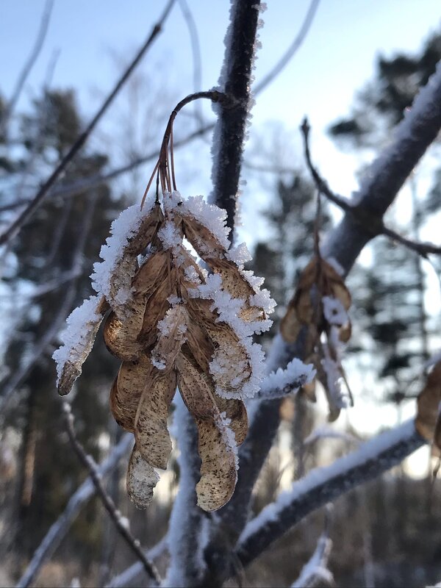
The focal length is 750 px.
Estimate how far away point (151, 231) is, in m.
0.231
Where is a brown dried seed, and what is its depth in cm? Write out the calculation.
Position in the image: (81, 356)
Endpoints: (59, 395), (106, 300)
Apparent span = sqrt((106 - 59)**2 + (395 - 300)**2) = 106 px
Real span ~ 3.1 cm
Distance from the camera = focal length * real span / apparent span = 750 * 3.1 / 106 = 21.9 cm
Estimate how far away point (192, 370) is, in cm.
22.7
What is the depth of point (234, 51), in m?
0.262
